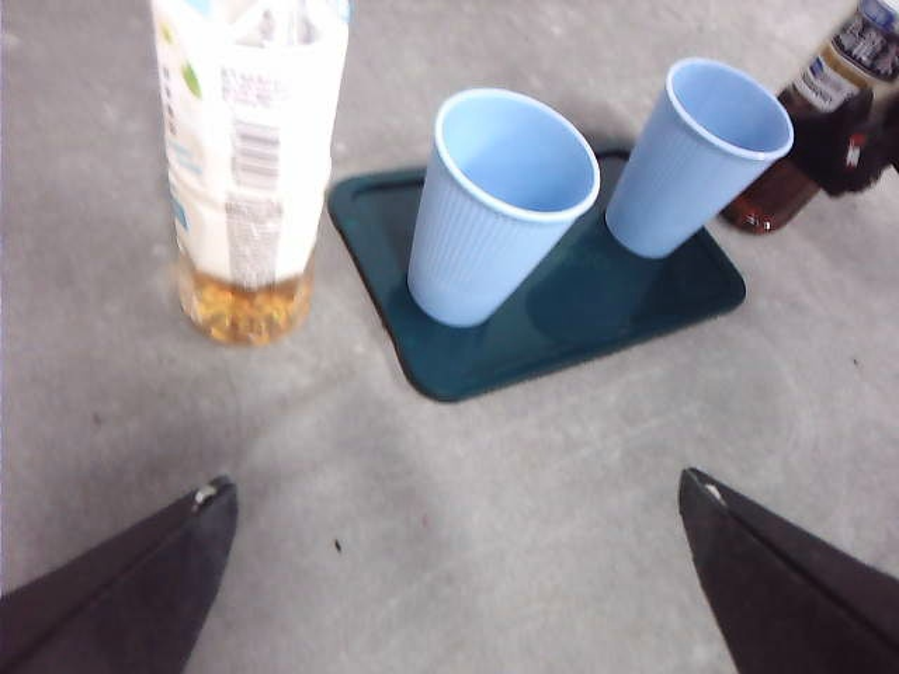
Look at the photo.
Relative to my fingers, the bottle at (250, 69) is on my left.
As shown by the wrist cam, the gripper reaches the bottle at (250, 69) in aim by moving up.
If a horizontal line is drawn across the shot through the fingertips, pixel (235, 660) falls below it.
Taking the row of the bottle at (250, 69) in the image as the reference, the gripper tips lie below it.
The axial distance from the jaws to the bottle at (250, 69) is 10.9 cm.
